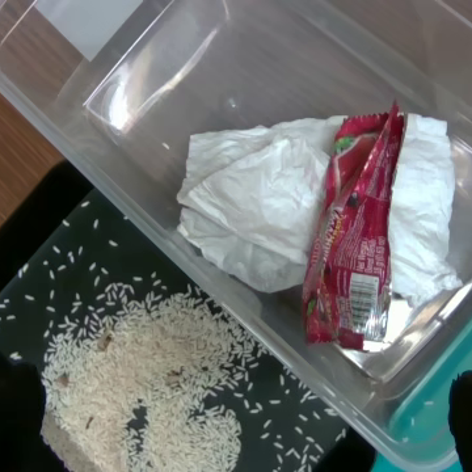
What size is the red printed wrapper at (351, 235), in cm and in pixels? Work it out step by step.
True span ~ 13.0 cm
Opposite edges: (341, 344), (362, 116)
Span in pixels = sqrt((362 - 341)**2 + (344 - 116)**2) = 229 px
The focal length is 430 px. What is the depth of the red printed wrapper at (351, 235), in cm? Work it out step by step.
Depth = focal length * true span / span in pixels = 430 * 13.0 / 229 = 24.4 cm
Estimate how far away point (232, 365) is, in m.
0.292
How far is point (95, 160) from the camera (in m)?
0.220
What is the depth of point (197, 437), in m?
0.291
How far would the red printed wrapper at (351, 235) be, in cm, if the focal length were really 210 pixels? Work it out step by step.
Depth = focal length * true span / span in pixels = 210 * 13.0 / 229 = 11.9 cm
